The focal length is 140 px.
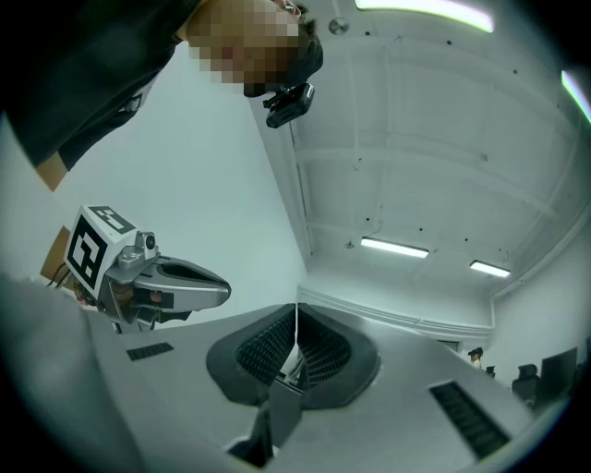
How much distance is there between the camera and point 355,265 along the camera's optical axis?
355.7cm

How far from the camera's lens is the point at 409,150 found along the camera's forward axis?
147.2 cm

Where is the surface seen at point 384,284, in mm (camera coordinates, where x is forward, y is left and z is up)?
(3033, -2210, -1183)

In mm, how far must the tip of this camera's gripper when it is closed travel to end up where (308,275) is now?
3728

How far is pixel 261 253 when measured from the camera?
1734 millimetres

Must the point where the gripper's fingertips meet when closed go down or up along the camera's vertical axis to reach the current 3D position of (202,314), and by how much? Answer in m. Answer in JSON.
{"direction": "down", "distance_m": 0.672}

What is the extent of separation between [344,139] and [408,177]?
1172mm

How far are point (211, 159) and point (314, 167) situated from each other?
1900 mm

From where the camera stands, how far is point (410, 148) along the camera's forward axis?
145.3 cm

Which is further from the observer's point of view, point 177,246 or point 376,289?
point 376,289

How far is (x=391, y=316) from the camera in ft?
7.835

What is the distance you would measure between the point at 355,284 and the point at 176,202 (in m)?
3.669

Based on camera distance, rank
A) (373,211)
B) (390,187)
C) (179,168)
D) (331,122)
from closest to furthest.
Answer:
(179,168), (331,122), (390,187), (373,211)

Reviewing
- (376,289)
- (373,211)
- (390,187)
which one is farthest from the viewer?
(376,289)

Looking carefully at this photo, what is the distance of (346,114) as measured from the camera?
60.27 inches

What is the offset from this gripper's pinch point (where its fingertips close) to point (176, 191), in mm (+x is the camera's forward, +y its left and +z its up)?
(629, 773, 348)

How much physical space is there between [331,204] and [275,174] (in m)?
1.321

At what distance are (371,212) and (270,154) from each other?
6.879 ft

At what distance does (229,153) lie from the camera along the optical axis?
1043 millimetres

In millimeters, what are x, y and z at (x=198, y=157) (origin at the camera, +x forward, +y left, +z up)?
(808, 700, 568)

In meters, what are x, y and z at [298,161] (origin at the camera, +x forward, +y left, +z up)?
(2.287, -0.057, 1.326)

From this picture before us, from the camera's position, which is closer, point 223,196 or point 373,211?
point 223,196

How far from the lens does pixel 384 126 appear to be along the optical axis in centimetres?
142.8

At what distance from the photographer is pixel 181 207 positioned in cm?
78.6

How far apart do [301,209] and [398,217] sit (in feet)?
6.389

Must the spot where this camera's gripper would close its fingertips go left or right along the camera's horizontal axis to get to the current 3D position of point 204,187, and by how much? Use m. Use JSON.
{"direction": "left", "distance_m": 0.679}

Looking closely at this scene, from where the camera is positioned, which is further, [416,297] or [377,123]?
[416,297]
